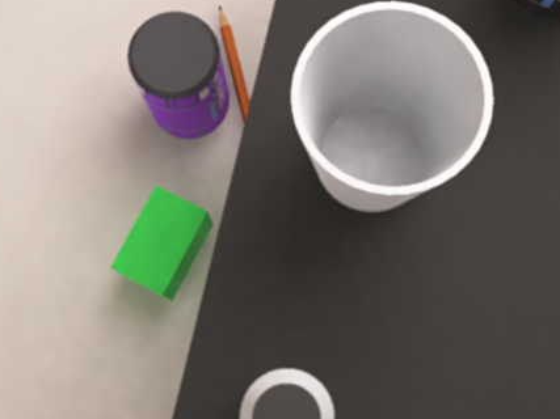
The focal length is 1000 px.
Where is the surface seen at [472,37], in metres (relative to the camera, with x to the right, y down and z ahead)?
(0.108, -0.096, 0.553)

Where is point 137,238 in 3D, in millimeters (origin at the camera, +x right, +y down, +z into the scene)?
(-106, 22, 740)

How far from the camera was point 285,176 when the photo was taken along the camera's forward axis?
540 millimetres

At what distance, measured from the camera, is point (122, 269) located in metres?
0.736

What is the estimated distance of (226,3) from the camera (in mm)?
834

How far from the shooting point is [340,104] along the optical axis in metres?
0.524

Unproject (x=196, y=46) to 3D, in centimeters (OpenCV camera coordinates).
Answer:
(-5.9, -11.5, 70.0)

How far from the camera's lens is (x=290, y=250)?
1.749 feet

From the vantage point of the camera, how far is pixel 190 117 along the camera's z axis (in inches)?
29.41

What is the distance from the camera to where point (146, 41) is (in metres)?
0.701

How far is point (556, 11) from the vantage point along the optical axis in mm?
538

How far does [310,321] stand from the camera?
0.526m
